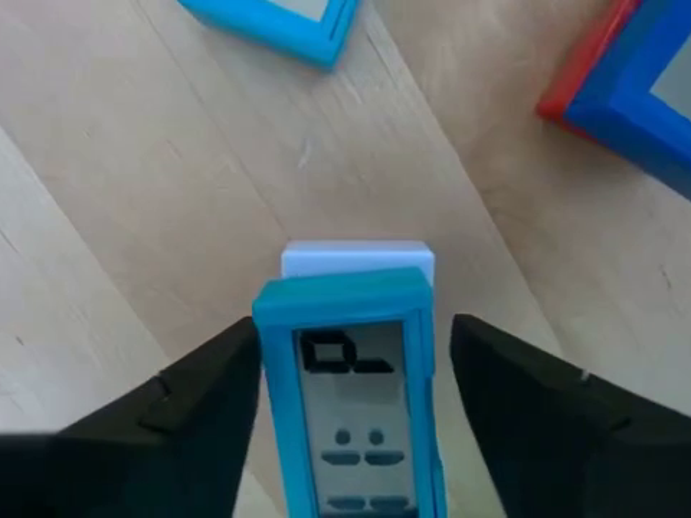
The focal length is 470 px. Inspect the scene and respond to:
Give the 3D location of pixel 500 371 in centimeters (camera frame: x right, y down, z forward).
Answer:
(2.7, 2.0, 8.5)

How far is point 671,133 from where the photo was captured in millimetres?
84

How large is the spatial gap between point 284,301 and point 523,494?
53 mm

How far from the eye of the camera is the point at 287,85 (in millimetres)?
112

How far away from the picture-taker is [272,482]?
0.137 m

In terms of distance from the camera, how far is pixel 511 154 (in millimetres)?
116

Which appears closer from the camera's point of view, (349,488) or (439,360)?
(349,488)

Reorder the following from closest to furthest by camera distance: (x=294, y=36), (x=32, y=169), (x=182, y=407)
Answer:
(x=182, y=407)
(x=294, y=36)
(x=32, y=169)

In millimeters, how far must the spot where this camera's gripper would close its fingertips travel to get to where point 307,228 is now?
31

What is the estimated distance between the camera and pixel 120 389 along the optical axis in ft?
0.425

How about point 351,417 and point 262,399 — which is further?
point 262,399

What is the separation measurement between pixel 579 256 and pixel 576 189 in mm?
17

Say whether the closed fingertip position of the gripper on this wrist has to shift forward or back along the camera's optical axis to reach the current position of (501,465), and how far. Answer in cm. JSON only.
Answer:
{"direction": "back", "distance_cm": 2.4}

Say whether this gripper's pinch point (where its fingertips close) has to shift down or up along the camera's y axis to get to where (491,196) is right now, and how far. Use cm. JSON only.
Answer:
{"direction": "up", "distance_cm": 3.3}

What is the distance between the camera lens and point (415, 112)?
11.3 centimetres

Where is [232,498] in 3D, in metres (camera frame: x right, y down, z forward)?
(-0.020, 0.043, 0.082)

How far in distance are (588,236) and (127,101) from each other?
4.72 inches

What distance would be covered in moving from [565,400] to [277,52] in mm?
94

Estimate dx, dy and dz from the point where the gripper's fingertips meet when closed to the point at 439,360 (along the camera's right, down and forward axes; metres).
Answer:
(0.021, 0.010, 0.019)

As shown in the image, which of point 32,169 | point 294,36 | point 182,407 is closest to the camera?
point 182,407

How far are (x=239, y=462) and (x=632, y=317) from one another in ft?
0.346

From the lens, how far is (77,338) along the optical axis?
4.95 inches

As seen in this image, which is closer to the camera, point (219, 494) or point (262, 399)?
point (219, 494)

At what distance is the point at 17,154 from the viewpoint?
0.114m

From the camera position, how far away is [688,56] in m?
0.084

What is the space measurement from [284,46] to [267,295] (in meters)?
0.052

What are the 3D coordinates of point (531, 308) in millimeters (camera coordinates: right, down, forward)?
(49, 13, 125)
